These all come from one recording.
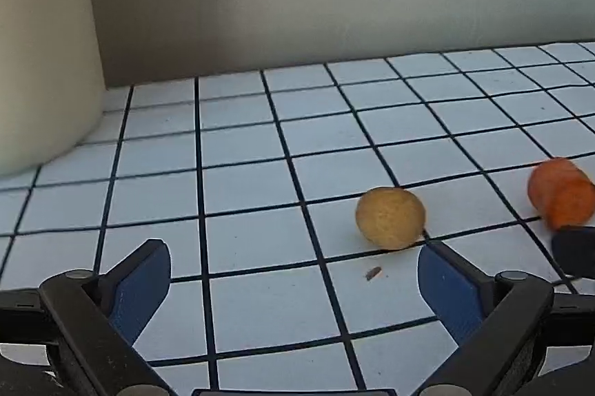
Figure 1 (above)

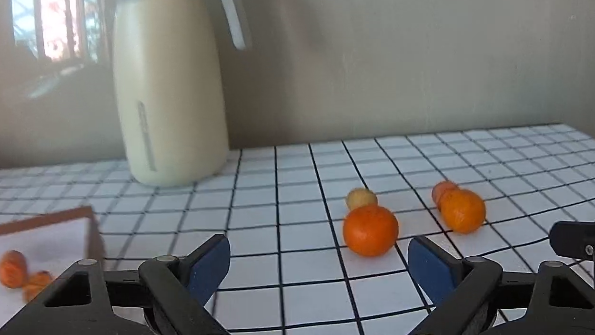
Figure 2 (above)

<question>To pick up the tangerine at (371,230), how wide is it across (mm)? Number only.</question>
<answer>43</answer>
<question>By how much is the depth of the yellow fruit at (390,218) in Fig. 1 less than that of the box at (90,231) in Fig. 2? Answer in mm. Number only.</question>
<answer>34</answer>
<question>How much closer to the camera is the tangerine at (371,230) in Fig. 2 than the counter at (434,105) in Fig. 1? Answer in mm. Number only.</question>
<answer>62</answer>
